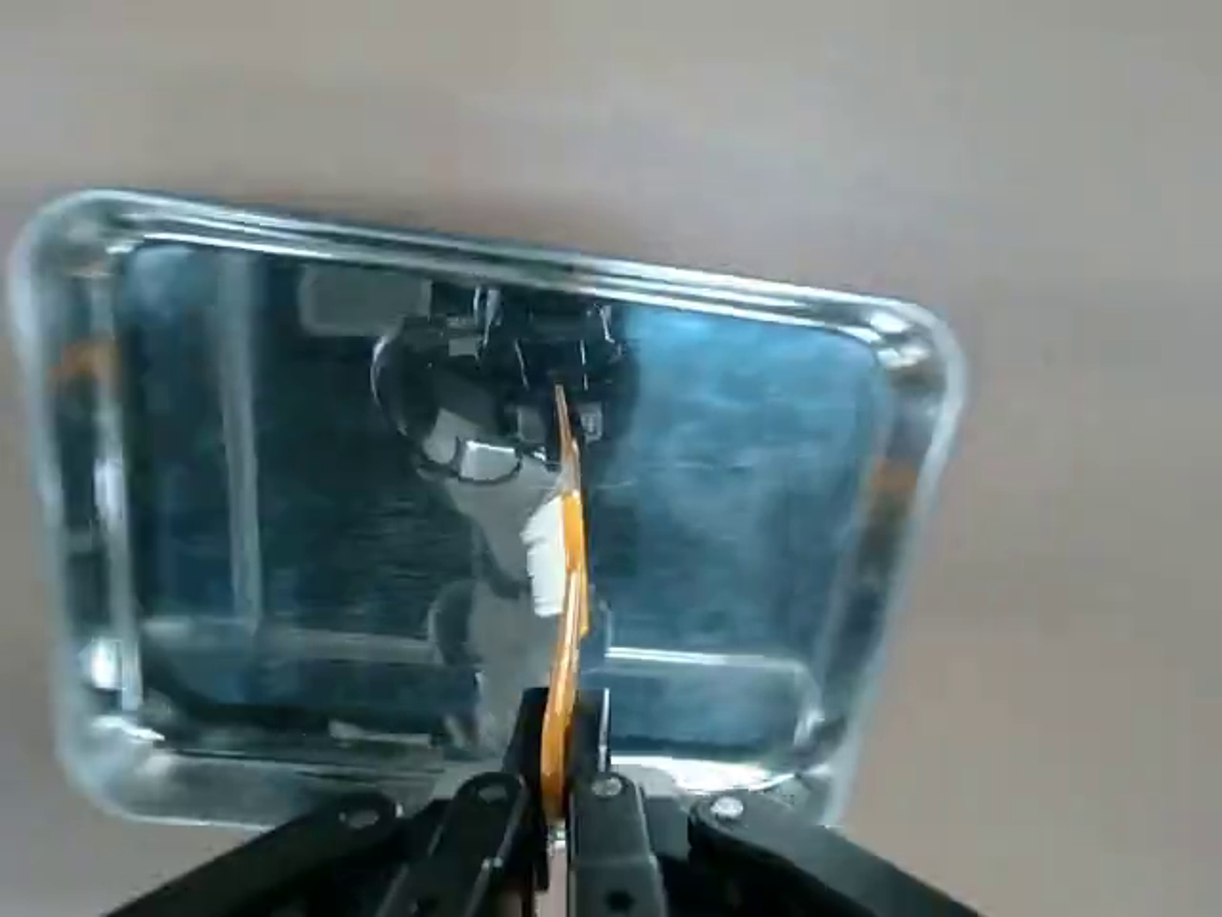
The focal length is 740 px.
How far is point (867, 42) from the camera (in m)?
0.213
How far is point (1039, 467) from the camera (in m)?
0.256
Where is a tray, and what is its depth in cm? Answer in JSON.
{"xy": [298, 621], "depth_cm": 25.7}
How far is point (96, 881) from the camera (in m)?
0.287
